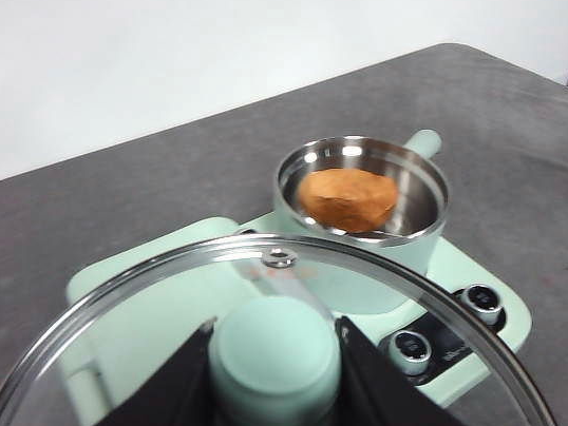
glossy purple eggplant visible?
No.
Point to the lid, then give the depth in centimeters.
<278, 357>, 9.4 cm
